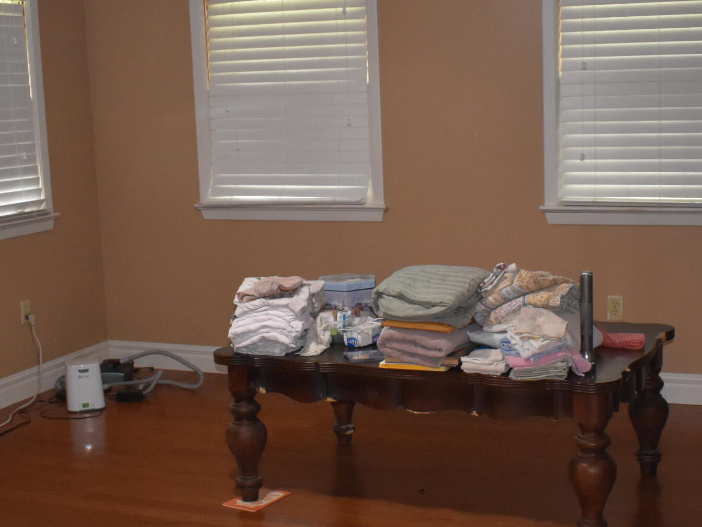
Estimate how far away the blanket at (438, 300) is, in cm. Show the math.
Opposite edges: (374, 288), (476, 300)
Physical span ≈ 35.0 cm
Span in pixels = √((476 - 374)² + (300 - 288)²) = 103 px
Focal length ≈ 1180 px
Distance from the camera = focal length · physical span / span in pixels = 1180 · 35.0 / 103 = 401.0 cm
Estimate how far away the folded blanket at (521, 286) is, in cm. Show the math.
Opposite edges: (481, 305), (564, 276)
Physical span ≈ 29.4 cm
Span in pixels = √((564 - 481)² + (305 - 276)²) = 88 px
Distance from the camera = focal length · physical span / span in pixels = 1180 · 29.4 / 88 = 394.2 cm
